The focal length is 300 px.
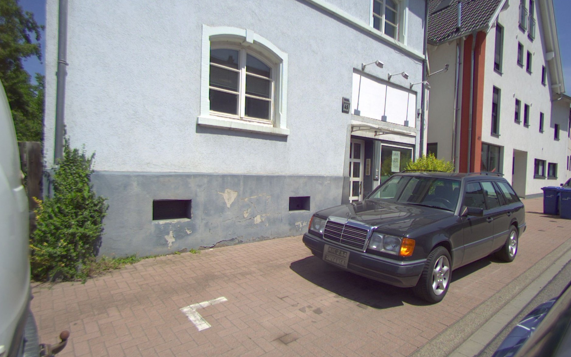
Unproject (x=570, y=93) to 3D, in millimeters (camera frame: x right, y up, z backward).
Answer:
(22388, 6423, -23865)

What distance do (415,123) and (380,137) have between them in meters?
1.92

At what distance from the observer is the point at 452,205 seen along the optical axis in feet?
13.6

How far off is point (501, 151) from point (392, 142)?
1008 cm

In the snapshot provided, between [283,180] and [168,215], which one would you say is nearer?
[168,215]

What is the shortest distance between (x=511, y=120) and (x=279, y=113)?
1485 cm

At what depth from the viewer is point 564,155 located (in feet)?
77.0

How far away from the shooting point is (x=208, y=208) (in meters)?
5.07

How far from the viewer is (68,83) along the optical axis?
3.89 m

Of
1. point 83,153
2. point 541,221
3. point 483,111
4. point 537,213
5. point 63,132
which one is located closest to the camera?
point 63,132

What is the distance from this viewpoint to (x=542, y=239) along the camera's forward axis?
6.93 metres

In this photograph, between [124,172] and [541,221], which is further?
[541,221]

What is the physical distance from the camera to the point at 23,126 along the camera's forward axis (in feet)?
5.21

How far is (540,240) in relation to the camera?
6.90 metres

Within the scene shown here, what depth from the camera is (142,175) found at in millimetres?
4410

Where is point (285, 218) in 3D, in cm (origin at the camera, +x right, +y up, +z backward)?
(-1, -77, -611)

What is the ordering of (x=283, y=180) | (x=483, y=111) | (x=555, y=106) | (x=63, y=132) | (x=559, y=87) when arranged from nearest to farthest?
(x=63, y=132) < (x=283, y=180) < (x=483, y=111) < (x=559, y=87) < (x=555, y=106)

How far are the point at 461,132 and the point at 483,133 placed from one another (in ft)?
2.71

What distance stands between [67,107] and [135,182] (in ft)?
4.08

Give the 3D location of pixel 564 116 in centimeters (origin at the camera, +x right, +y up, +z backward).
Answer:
(2133, 458, -2322)

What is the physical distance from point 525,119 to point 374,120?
46.3 feet

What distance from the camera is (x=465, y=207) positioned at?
13.3ft
